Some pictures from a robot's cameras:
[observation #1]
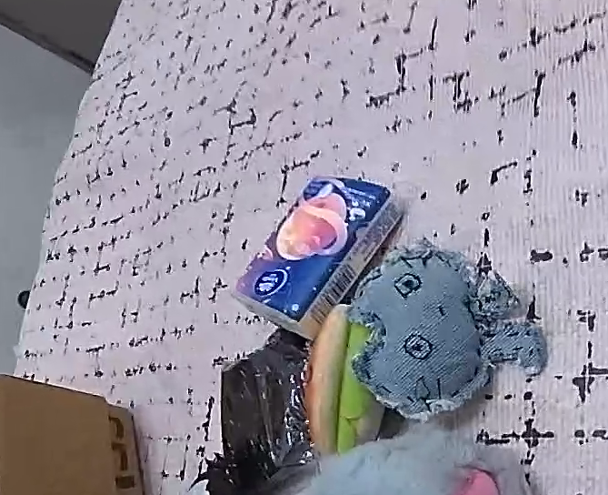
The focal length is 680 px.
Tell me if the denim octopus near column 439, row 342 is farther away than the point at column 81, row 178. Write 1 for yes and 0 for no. 0
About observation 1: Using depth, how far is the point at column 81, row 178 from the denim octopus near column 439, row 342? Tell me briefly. That's roughly 440 mm.
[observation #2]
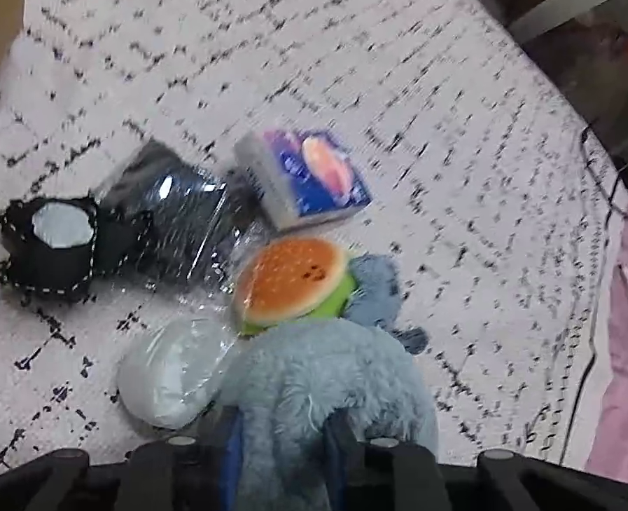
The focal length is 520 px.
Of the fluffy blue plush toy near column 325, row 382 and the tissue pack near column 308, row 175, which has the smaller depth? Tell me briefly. Closer: the fluffy blue plush toy
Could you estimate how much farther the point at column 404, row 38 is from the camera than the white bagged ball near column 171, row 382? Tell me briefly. Approximately 271 mm.
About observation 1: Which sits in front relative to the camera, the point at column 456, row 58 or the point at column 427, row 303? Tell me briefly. The point at column 427, row 303 is nearer.
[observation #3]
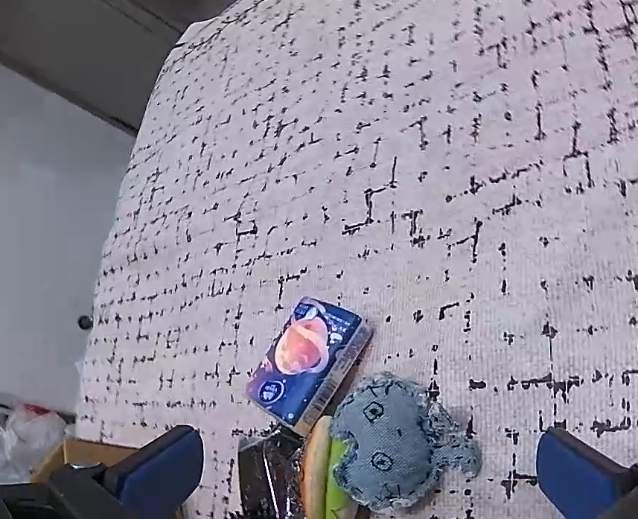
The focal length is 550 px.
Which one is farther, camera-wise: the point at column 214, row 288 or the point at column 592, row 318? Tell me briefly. The point at column 214, row 288 is the farther one.
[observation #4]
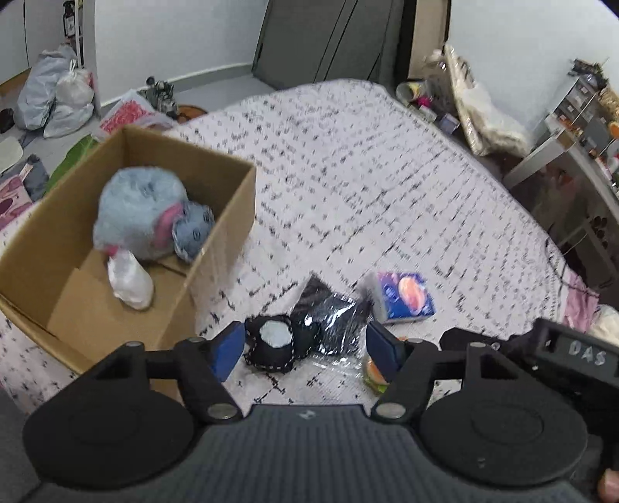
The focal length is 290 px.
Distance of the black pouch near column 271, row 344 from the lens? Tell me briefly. I'd say 220 mm.
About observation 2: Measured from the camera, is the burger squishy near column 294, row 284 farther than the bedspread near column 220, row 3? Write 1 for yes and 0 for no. 0
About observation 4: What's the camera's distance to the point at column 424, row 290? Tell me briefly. The point at column 424, row 290 sits about 287 mm away.
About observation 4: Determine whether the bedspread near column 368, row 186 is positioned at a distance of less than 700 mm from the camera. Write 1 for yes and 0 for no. 1
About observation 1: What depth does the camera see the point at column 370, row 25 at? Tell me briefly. The point at column 370, row 25 sits about 373 mm away.
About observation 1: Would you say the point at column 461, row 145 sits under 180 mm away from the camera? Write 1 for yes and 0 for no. 0
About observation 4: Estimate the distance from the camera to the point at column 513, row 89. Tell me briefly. About 680 mm.
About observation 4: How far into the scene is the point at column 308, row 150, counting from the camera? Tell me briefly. 396 mm.
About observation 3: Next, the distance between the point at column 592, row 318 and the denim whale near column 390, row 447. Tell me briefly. The distance is about 106 mm.
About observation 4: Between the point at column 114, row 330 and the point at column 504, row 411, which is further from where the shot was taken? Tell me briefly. the point at column 114, row 330
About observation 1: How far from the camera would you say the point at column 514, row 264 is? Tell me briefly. Around 239 mm.
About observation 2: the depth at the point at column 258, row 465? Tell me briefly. Roughly 128 mm.
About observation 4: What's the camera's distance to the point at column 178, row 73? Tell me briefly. 1066 mm or so.
